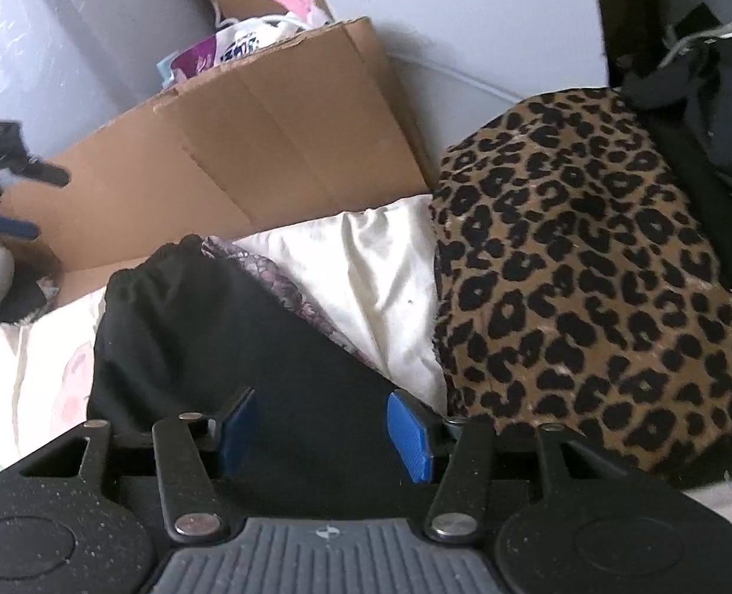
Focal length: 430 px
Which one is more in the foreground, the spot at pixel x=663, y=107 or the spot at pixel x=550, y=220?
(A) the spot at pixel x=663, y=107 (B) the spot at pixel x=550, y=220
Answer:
(B) the spot at pixel x=550, y=220
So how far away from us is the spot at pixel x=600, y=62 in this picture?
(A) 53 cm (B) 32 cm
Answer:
(B) 32 cm
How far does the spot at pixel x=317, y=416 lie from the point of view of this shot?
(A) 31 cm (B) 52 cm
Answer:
(A) 31 cm
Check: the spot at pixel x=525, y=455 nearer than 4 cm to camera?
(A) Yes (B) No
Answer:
(B) No
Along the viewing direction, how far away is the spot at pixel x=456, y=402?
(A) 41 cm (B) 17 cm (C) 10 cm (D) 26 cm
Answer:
(D) 26 cm
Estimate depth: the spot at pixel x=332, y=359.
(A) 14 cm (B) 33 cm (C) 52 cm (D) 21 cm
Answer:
(B) 33 cm
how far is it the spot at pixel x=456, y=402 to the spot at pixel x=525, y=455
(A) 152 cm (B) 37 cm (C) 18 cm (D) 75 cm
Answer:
(C) 18 cm
